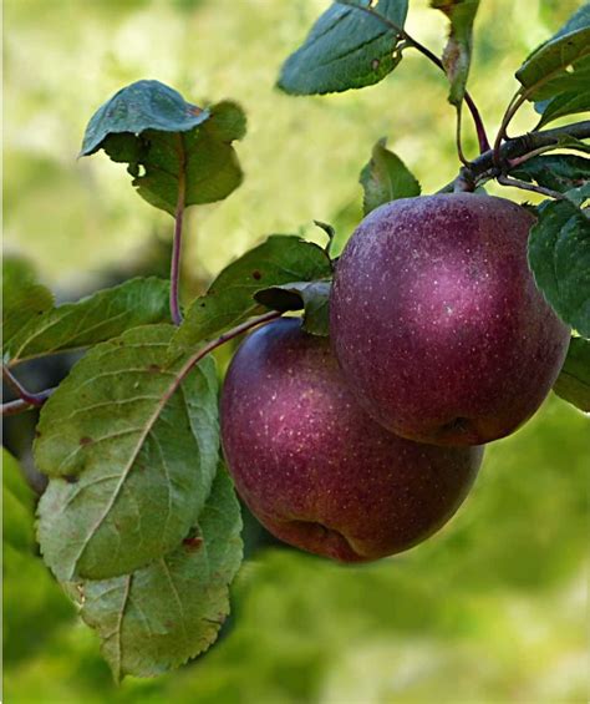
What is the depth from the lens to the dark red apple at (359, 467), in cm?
105.3
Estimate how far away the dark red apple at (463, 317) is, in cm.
100.0
